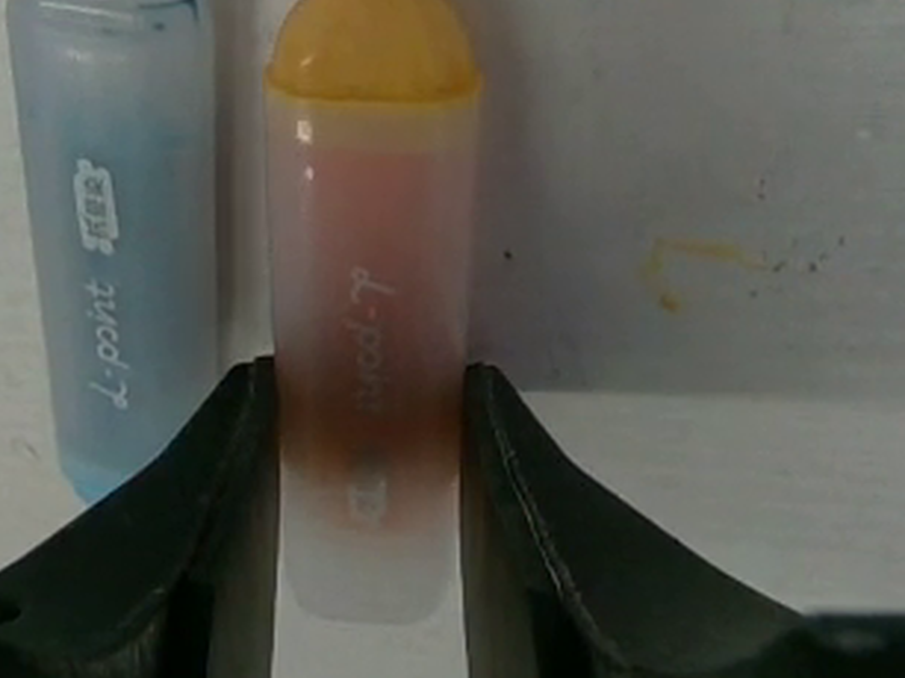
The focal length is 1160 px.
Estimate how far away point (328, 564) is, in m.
0.143
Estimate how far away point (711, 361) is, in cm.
14.5
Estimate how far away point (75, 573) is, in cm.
8.6
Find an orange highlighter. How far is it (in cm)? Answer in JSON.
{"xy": [372, 81], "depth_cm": 12.0}
